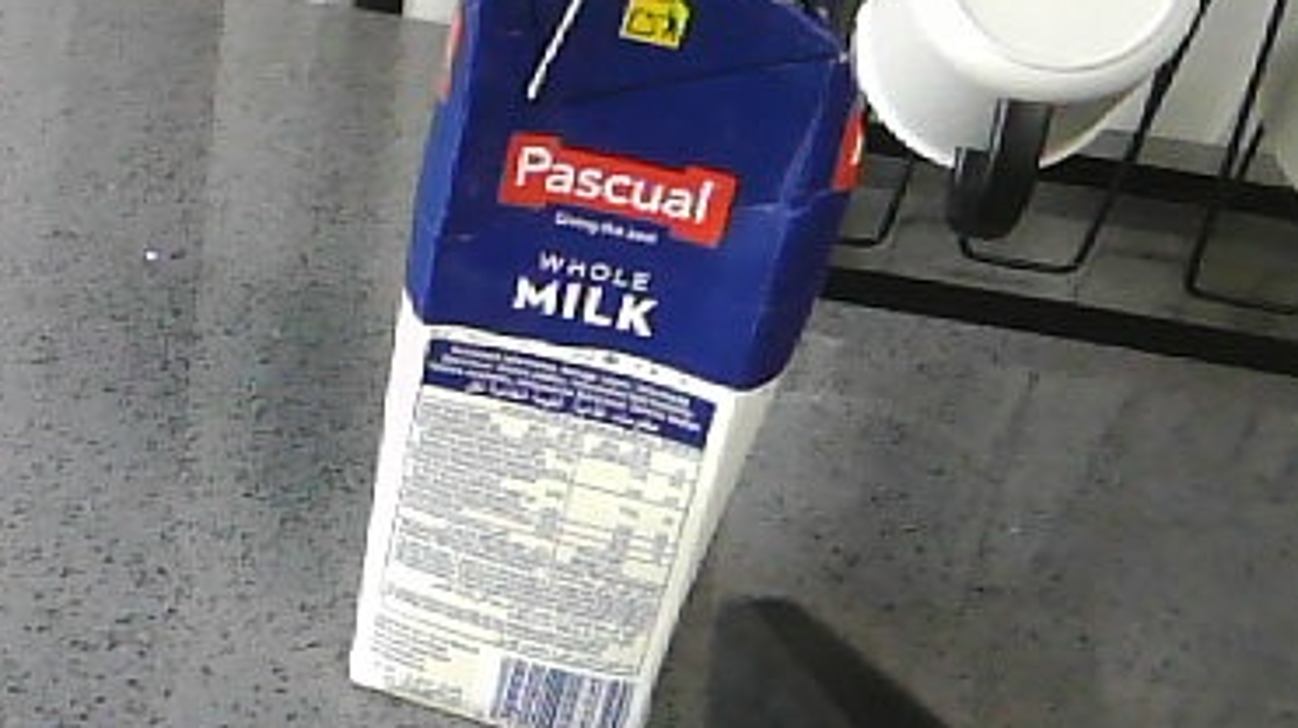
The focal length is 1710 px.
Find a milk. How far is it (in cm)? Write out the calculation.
Location: (649, 141)
Edges: (411, 247), (792, 338)
Size in pixels = √((792 - 411)² + (338 - 247)²) = 392 px
True size ≈ 8.1 cm
Depth = focal length × true size / size in pixels = 1710 × 8.1 / 392 = 35.3 cm
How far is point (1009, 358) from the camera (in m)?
0.604
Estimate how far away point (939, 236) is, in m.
0.654
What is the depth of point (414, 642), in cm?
40.8
